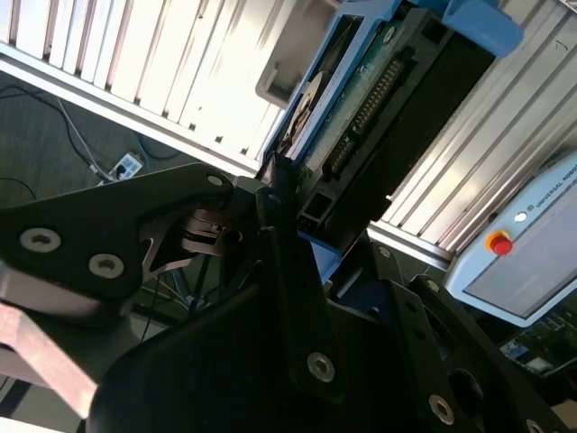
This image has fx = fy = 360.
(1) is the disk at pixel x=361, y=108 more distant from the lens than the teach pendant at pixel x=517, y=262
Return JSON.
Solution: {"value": false}
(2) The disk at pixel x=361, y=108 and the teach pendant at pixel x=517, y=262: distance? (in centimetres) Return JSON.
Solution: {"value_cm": 60.2}
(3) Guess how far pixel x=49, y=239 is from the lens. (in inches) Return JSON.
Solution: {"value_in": 2.7}
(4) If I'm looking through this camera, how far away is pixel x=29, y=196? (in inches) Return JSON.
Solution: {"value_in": 58.9}
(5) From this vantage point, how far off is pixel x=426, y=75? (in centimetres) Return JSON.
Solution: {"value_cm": 9.8}
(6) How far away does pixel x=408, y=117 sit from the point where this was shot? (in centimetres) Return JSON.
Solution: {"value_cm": 10.4}
